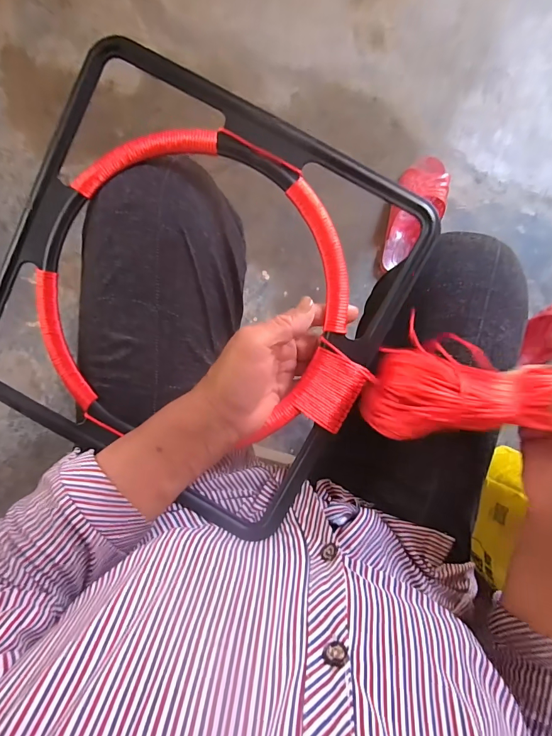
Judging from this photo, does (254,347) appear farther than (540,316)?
No

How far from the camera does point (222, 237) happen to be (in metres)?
0.36

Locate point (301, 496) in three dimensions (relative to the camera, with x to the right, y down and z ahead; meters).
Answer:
(0.022, 0.114, 0.322)

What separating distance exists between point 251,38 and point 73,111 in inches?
24.68

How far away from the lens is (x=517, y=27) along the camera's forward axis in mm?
767

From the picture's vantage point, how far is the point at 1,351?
69.8 centimetres

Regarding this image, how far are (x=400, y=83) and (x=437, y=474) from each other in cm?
78.7

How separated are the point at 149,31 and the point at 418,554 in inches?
39.11

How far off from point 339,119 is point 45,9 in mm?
588

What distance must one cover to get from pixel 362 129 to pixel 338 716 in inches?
34.68

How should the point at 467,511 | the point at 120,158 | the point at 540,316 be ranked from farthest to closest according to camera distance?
the point at 540,316 → the point at 467,511 → the point at 120,158

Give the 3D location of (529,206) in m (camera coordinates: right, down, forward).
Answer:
(0.500, -0.317, 0.770)

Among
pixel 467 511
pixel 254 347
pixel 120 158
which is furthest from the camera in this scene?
pixel 467 511

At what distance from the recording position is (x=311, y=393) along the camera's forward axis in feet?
1.06

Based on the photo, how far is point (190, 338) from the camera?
1.101 feet

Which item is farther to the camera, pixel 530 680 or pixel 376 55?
pixel 376 55

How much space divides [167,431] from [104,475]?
0.194 feet

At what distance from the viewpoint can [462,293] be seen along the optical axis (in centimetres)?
35.9

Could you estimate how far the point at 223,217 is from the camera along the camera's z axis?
36.2 cm

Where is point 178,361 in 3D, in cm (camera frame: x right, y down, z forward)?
(-8.7, -0.5, 33.1)

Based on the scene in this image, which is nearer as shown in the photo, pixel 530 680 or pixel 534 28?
pixel 530 680

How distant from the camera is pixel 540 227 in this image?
30.39 inches

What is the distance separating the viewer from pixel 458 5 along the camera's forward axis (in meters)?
0.77
